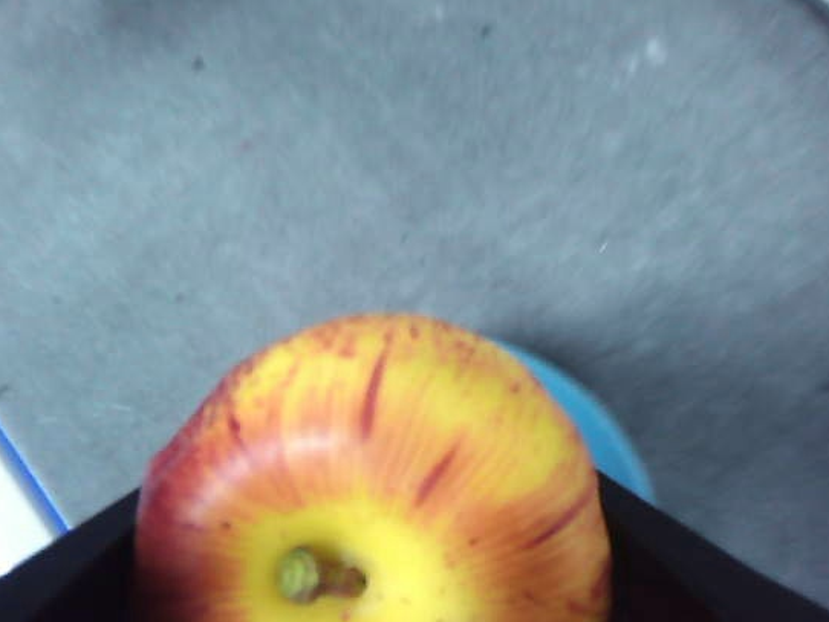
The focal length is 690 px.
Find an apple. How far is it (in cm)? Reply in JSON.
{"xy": [372, 512], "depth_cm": 8.5}
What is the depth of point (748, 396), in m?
0.256
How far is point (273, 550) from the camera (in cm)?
8.7
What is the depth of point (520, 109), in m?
0.282
